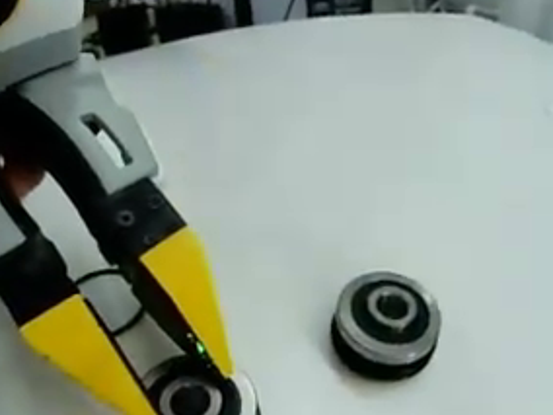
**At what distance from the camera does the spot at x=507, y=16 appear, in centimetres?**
181cm

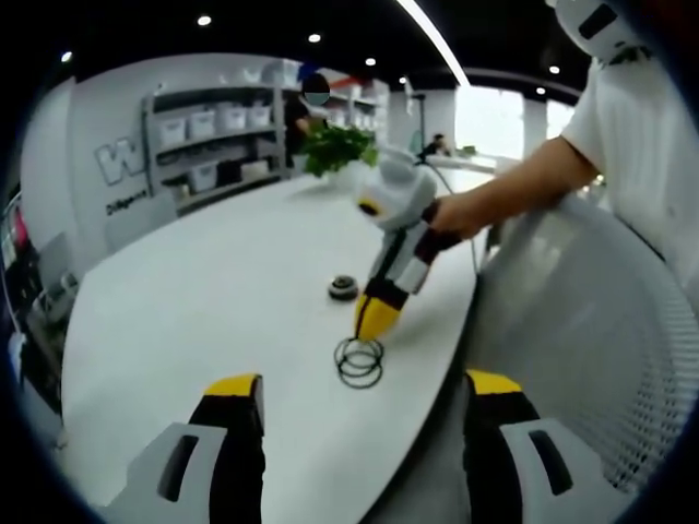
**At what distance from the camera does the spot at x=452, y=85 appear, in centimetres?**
366cm

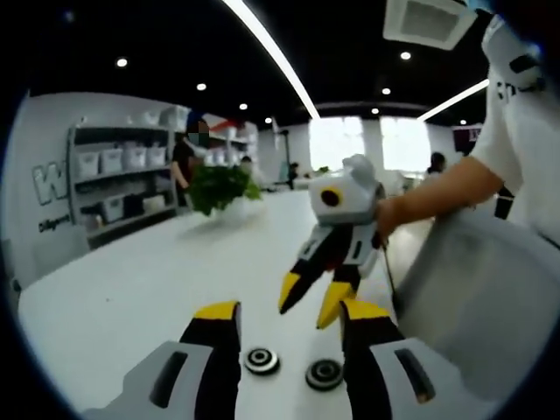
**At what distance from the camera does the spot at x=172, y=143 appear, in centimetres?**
204cm

